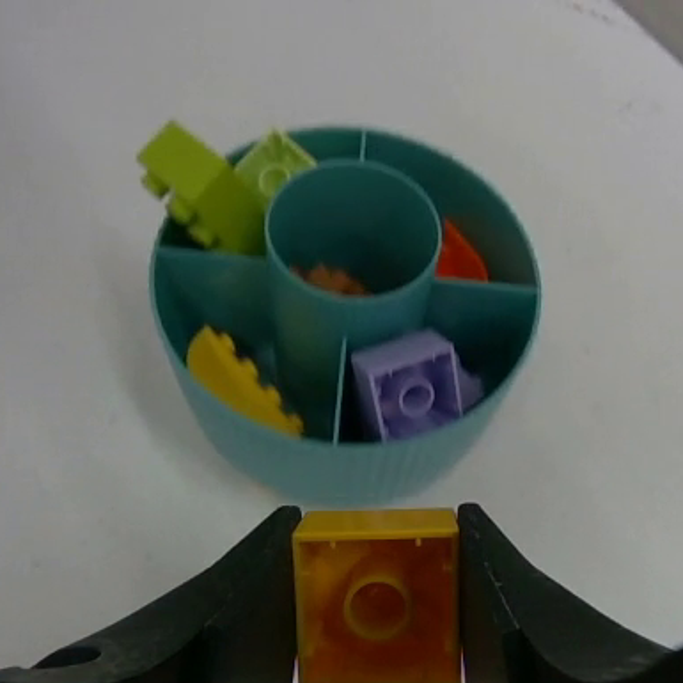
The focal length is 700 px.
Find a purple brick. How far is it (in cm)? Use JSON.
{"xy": [412, 382], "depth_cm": 23.7}
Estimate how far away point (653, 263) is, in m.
0.409
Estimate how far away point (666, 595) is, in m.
0.329
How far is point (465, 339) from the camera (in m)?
0.289
